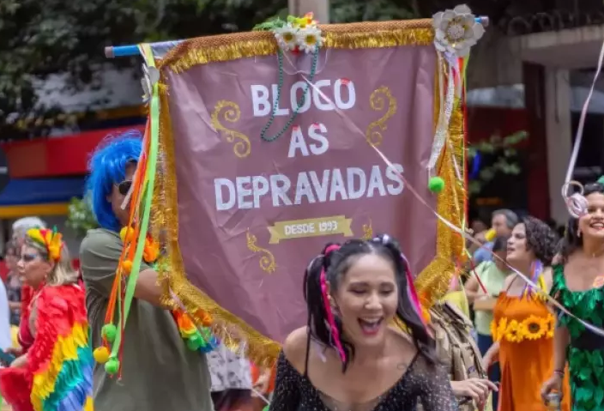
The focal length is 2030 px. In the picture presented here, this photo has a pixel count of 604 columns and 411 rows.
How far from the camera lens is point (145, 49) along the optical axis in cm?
700

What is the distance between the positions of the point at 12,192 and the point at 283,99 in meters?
27.6

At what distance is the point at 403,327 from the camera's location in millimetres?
5963

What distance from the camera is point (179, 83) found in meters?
7.12

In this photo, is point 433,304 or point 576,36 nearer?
point 433,304

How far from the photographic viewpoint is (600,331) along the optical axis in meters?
8.58

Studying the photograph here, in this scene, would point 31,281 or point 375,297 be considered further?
point 31,281

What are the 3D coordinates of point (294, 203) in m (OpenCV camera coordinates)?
(-0.03, -0.01, 7.14)

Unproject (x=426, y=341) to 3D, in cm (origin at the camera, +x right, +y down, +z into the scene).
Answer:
(35, 38, 574)

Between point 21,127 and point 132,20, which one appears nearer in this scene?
point 132,20

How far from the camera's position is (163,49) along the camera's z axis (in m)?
7.13

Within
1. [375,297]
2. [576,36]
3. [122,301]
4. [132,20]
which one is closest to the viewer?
[375,297]

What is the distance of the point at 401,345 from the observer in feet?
18.9

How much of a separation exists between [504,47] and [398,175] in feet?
53.7

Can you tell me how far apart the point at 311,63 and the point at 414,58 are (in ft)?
1.26

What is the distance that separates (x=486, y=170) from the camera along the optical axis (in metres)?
22.3

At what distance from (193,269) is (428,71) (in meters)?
1.10

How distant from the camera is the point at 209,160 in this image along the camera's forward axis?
7.13 metres

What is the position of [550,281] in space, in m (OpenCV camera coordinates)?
(1.49, 0.46, 12.12)

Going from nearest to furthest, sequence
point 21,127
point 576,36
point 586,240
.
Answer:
point 586,240
point 576,36
point 21,127

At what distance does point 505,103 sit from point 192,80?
17.5 meters

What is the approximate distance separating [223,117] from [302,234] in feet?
1.63

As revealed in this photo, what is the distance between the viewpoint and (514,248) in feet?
41.4
